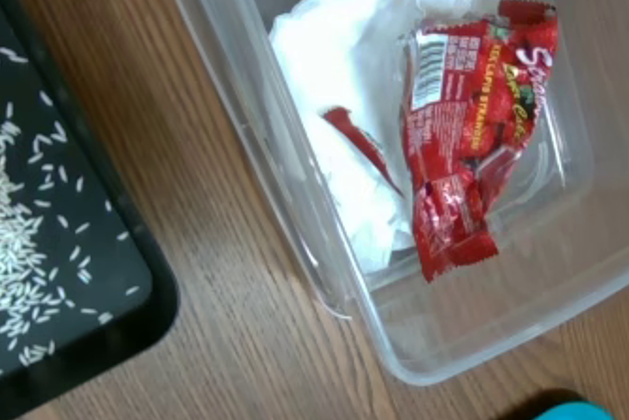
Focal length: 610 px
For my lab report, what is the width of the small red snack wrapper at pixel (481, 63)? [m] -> about 0.060 m
